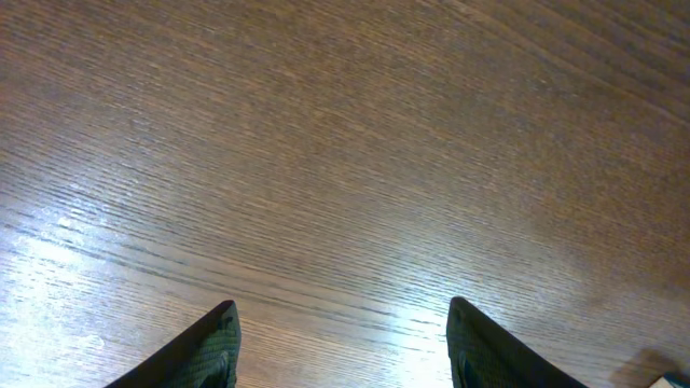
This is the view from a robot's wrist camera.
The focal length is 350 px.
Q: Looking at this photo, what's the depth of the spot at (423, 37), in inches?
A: 5.7 in
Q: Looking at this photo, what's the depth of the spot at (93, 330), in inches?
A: 7.6 in
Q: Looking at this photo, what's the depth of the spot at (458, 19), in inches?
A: 5.6 in
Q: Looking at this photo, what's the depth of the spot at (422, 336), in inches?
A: 8.0 in
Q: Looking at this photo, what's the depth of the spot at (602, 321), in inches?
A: 8.1 in
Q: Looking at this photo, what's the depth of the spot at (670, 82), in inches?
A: 6.1 in
